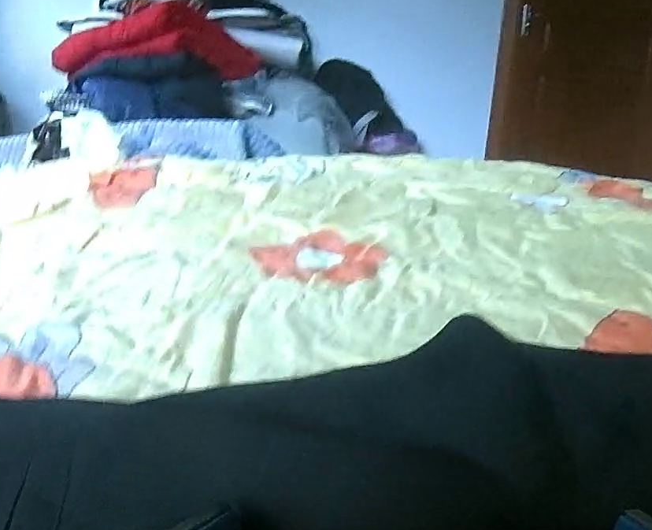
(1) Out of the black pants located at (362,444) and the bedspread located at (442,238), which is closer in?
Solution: The black pants is nearer.
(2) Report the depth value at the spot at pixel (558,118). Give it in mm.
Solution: I'd estimate 2338 mm.
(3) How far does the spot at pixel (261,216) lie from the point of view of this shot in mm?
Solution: Close to 480 mm.
